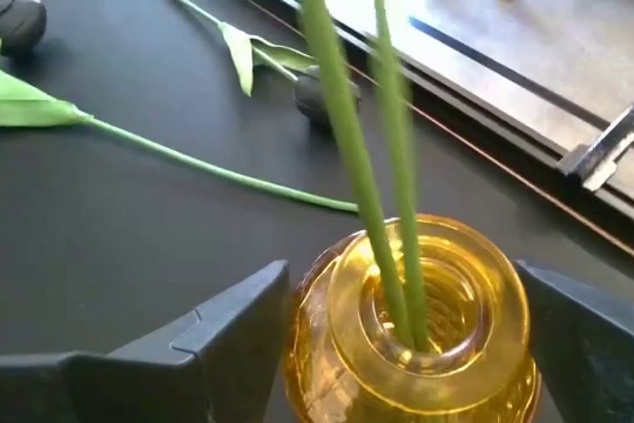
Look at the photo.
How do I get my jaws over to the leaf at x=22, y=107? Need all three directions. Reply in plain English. Should be 23.4 cm to the left, 3.3 cm up and 15.1 cm forward.
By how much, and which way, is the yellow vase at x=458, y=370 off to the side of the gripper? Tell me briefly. Approximately 0.8 cm to the right.
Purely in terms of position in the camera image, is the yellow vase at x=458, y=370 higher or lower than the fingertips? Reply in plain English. The yellow vase at x=458, y=370 is lower in the camera image.
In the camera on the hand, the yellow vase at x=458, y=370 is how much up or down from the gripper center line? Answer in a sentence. You need 0.5 cm down.
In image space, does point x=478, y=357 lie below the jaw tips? Yes.
